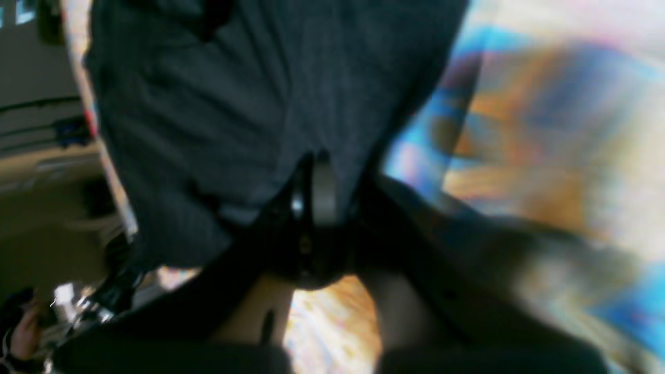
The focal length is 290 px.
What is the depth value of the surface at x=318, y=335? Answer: 16.5cm
